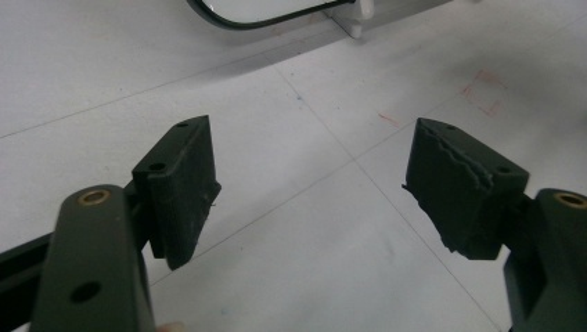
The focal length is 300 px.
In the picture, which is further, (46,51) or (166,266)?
(46,51)

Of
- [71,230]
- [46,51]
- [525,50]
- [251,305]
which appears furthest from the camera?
[525,50]

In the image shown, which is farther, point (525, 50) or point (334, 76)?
point (525, 50)

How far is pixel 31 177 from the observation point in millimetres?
129

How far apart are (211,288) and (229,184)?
1.88 inches

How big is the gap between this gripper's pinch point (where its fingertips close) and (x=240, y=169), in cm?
5.5

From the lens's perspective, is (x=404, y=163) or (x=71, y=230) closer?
(x=71, y=230)

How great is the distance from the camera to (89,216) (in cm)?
6.7

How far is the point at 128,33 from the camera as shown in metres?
0.182

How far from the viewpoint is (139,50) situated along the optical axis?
177 mm

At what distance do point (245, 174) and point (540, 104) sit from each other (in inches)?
9.51

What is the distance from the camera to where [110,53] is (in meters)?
0.172

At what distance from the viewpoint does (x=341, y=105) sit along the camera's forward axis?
0.620 feet

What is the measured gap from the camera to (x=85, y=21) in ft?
0.590

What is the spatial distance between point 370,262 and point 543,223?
0.086 m

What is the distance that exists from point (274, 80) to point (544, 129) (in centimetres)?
20.3

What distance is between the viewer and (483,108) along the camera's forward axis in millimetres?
218

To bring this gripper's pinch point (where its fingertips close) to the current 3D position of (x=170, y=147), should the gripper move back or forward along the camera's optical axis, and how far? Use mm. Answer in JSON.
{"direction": "back", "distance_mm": 23}

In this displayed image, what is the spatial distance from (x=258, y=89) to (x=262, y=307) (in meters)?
0.120

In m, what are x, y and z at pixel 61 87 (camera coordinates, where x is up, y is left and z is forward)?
(0.041, 0.120, 0.154)

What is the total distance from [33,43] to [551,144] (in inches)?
13.26

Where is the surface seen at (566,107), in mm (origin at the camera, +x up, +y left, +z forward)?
(48, -222, 242)

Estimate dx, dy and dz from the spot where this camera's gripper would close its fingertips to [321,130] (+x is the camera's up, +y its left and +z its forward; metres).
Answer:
(0.016, -0.012, 0.068)

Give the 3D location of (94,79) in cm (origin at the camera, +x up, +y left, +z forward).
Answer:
(4.7, 10.8, 16.1)

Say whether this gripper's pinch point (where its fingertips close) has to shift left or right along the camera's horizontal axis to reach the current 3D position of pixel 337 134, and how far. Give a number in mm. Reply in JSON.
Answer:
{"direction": "right", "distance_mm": 21}

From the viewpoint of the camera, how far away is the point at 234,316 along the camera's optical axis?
0.118 meters

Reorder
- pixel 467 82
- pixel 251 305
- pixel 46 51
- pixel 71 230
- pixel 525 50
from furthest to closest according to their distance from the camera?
pixel 525 50, pixel 467 82, pixel 46 51, pixel 251 305, pixel 71 230
